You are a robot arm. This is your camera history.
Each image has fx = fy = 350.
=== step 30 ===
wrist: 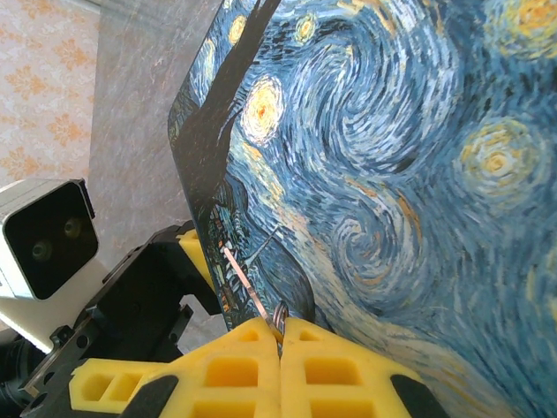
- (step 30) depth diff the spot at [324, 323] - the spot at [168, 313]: -11.3 cm
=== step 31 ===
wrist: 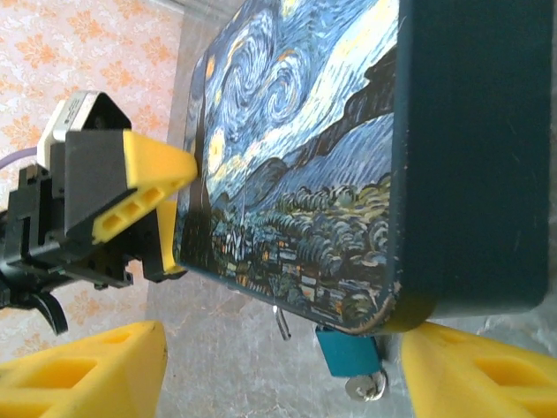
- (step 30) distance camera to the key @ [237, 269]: 12.5 cm
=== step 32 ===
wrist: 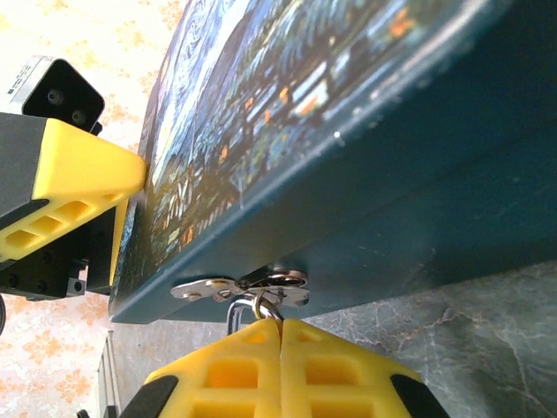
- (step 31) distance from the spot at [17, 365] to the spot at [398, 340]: 13.8 cm
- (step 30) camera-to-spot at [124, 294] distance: 18.1 cm
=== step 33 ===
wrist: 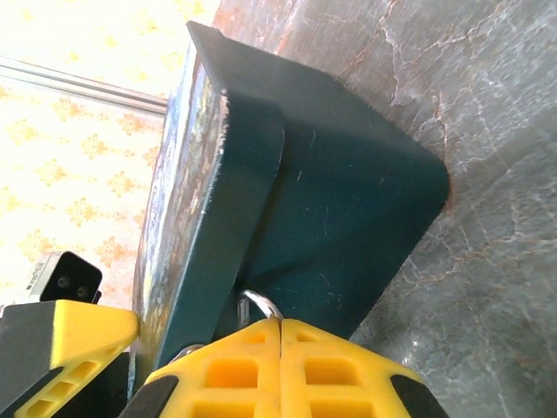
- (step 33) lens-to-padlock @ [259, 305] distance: 9.8 cm
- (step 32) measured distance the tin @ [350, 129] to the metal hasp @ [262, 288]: 7.0 cm
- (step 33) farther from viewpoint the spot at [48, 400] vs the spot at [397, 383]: the spot at [48, 400]
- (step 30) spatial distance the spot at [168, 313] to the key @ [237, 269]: 10.4 cm
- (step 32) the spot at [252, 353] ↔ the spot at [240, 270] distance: 1.8 cm
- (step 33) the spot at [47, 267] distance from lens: 24.6 cm
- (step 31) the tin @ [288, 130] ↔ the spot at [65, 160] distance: 13.1 cm
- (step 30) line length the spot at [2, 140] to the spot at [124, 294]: 56.8 cm
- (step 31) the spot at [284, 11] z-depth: 12.0 cm
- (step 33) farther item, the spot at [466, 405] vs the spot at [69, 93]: the spot at [69, 93]
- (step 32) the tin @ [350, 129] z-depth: 3.5 cm
